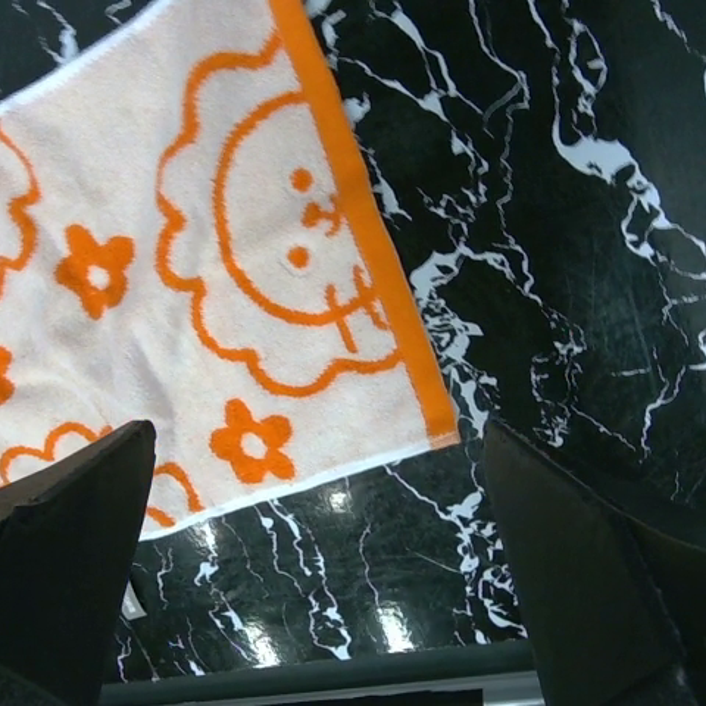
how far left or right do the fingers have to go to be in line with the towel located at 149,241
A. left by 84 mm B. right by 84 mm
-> A
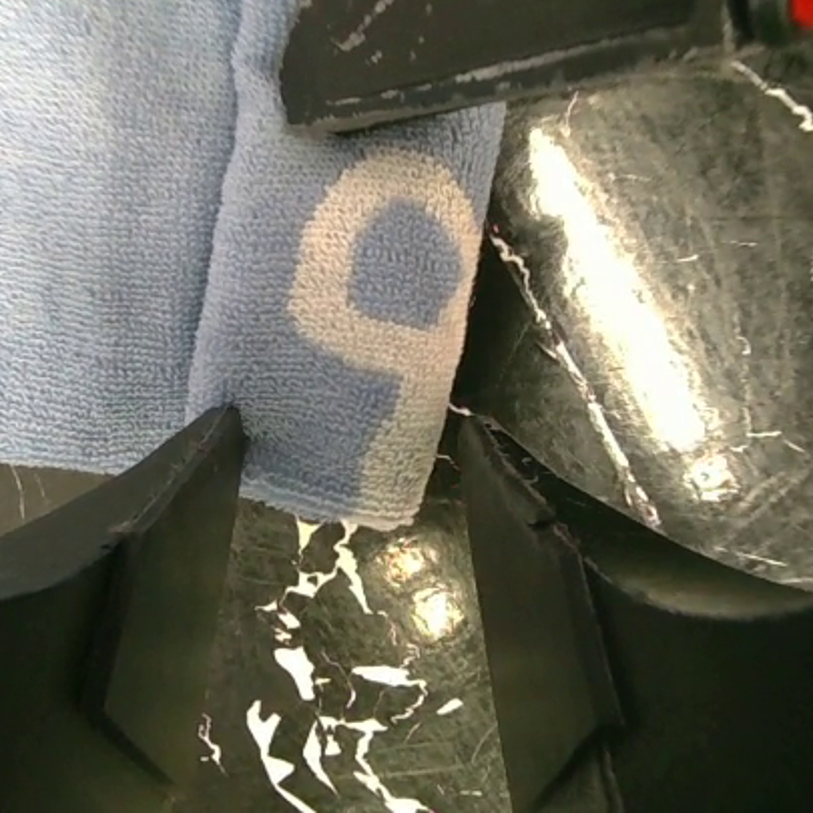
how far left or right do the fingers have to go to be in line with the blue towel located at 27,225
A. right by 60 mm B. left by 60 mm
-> B
